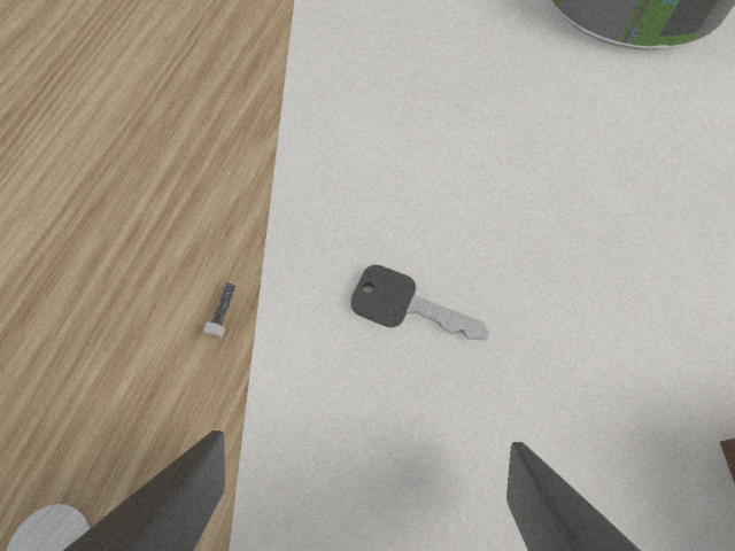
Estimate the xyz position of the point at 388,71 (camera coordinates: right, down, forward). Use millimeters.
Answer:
(9, -91, 214)

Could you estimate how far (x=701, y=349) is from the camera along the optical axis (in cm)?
15.7

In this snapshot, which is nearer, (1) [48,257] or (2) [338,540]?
(2) [338,540]

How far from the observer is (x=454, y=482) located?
140 mm

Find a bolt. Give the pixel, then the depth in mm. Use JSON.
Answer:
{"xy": [219, 312], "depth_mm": 161}

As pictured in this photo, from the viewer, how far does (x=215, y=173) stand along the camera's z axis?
0.631 feet

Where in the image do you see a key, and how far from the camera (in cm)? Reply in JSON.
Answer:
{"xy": [403, 301], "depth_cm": 16.2}

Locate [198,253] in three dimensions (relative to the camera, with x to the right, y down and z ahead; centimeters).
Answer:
(-6.2, -0.8, 17.6)

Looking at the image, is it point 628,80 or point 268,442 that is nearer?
point 268,442

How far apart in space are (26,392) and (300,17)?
0.639 ft

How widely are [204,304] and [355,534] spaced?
0.289 feet

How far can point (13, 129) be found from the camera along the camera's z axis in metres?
0.204

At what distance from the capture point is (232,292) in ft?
0.542

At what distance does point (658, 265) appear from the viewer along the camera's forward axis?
17.0cm

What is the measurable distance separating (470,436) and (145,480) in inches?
3.85

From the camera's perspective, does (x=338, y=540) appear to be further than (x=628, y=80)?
No

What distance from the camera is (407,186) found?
187mm

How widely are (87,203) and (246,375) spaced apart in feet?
0.318

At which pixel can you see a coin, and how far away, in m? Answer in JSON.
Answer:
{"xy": [49, 529], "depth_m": 0.136}

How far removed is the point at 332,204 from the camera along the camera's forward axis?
0.603 feet
